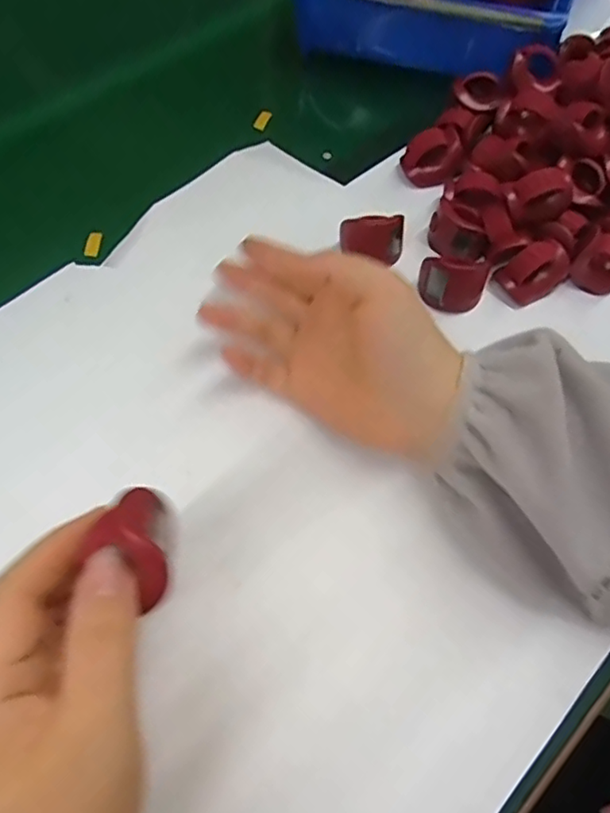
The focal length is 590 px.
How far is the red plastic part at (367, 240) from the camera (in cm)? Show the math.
Edge pixels: (338, 239), (403, 239)
Physical span ~ 4.1 cm
Span in pixels = 403 - 338 = 65 px
Depth = focal length * physical span / span in pixels = 590 * 4.1 / 65 = 37.2 cm
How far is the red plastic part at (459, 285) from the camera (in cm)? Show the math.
Edge pixels: (417, 284), (486, 284)
Physical span ~ 4.2 cm
Span in pixels = 486 - 417 = 69 px
Depth = focal length * physical span / span in pixels = 590 * 4.2 / 69 = 35.9 cm
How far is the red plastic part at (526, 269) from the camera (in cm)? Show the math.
Edge pixels: (505, 294), (564, 249)
Physical span ~ 4.6 cm
Span in pixels = sqrt((564 - 505)**2 + (294 - 249)**2) = 74 px
Depth = focal length * physical span / span in pixels = 590 * 4.6 / 74 = 36.7 cm
